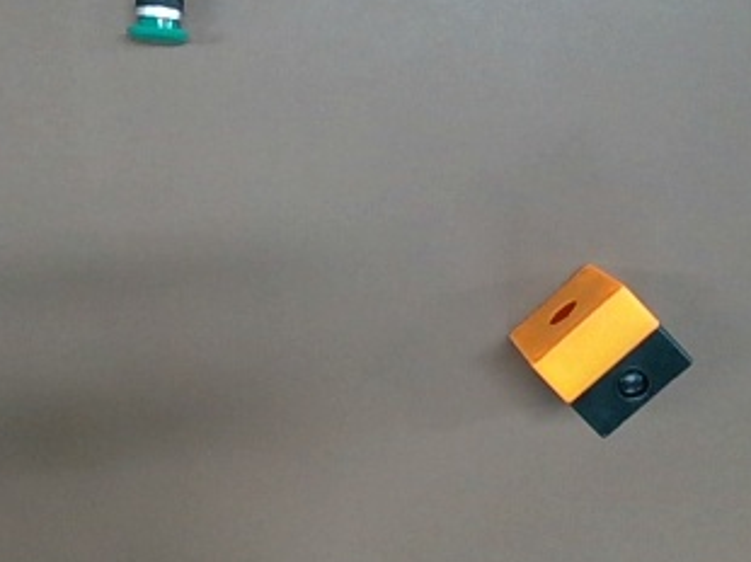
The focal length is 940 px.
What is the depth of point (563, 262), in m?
0.620
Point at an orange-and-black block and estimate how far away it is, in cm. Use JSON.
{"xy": [602, 352], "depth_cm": 55.4}
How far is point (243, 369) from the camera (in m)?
0.645
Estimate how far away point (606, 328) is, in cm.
55.1
